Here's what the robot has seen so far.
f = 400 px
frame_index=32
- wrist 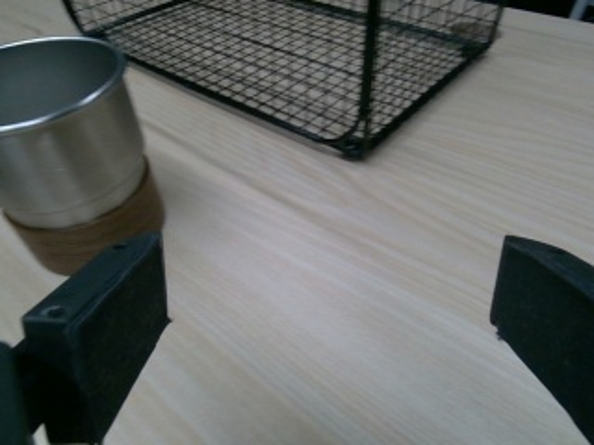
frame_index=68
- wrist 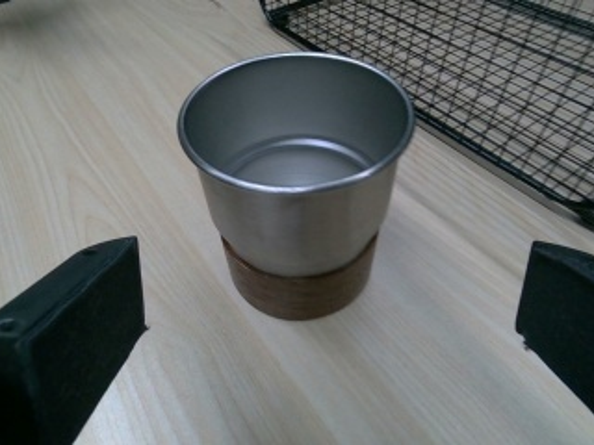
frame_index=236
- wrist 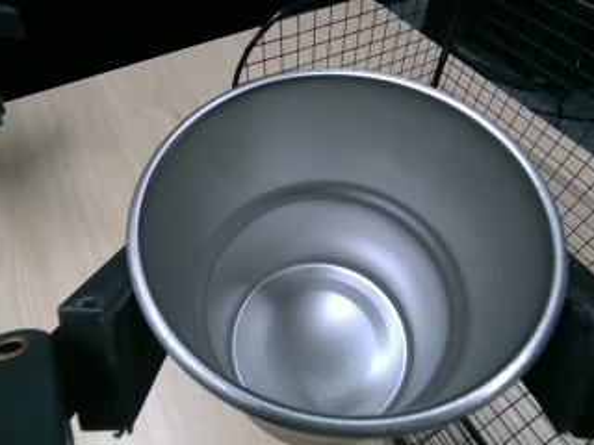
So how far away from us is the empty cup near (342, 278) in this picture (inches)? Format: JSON {"value_in": 4.8}
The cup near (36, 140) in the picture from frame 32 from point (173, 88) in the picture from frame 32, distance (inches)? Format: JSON {"value_in": 7.8}
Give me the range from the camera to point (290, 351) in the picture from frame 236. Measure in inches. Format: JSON {"value_in": 4.2}
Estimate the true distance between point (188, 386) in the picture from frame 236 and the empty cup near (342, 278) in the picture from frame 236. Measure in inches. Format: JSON {"value_in": 7.6}
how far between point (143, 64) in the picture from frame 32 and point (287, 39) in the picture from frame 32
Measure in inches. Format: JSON {"value_in": 5.2}
